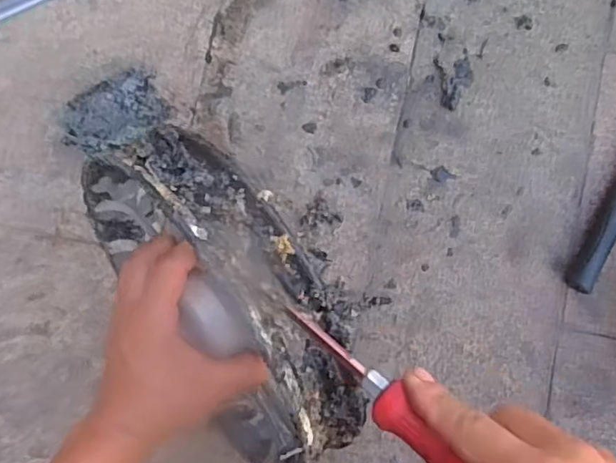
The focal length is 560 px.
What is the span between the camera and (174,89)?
0.593m

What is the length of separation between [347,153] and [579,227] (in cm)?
24.9

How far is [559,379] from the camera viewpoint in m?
0.516

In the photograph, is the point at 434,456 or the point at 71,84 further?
the point at 71,84

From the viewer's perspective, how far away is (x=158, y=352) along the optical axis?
36.9 cm

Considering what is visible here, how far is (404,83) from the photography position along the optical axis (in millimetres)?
578

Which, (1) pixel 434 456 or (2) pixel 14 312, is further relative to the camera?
(2) pixel 14 312

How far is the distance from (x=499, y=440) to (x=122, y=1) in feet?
1.825

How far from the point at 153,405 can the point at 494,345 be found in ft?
1.050

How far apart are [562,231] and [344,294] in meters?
0.231

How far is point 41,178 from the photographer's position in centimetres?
58.9

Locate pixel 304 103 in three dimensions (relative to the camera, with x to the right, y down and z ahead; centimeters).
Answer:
(0.2, -12.6, 58.0)

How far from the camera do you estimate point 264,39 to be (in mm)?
595

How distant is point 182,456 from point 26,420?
0.147 metres

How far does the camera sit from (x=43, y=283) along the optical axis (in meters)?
0.574

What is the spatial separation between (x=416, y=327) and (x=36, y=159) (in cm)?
39.5

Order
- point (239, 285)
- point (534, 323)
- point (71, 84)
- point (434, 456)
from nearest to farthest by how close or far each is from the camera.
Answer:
point (434, 456), point (239, 285), point (534, 323), point (71, 84)

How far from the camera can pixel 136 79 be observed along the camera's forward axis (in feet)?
1.906

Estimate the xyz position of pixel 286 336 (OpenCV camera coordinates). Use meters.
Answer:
(-0.009, 0.060, 0.322)

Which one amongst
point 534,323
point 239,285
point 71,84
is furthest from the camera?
point 71,84

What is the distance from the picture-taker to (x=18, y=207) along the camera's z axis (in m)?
0.587

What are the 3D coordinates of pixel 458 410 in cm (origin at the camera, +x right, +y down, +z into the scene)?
(6.8, 8.1, 24.2)

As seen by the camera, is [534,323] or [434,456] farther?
[534,323]
